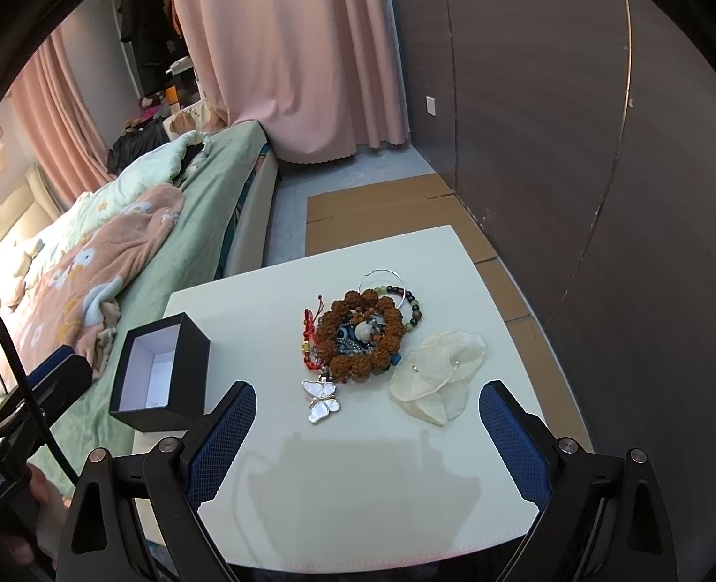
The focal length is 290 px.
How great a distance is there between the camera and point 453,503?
0.164 metres

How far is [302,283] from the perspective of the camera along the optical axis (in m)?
0.348

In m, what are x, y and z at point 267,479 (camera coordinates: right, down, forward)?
(-0.079, 0.160, 0.201)

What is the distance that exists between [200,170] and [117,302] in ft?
1.850

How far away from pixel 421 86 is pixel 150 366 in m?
1.453

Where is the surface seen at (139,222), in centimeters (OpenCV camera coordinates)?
(-52.7, -17.2, 53.5)

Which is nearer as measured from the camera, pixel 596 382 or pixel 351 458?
pixel 351 458

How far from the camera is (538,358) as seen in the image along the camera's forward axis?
633 millimetres

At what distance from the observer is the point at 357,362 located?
0.763ft

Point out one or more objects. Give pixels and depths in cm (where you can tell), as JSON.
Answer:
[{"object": "red cord bracelet", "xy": [308, 331]}, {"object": "chunky brown seed-bead bracelet", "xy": [385, 352]}, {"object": "pearly butterfly pendant", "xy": [321, 400], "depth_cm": 24.0}, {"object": "white desk", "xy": [267, 451], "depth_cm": 21.9}, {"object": "thin silver hoop", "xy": [385, 274]}]

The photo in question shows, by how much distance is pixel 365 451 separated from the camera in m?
0.208

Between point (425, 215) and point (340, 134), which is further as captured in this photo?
point (340, 134)

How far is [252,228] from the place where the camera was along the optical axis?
887 millimetres

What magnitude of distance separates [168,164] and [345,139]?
979 millimetres

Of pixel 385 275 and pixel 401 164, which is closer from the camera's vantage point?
pixel 385 275

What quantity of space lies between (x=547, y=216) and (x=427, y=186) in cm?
75.4

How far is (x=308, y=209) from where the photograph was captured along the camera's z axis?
1284 millimetres

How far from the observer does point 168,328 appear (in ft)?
0.925
